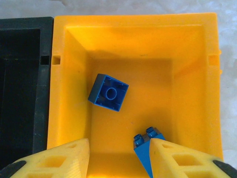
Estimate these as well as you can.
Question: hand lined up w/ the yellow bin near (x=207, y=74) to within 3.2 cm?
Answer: no

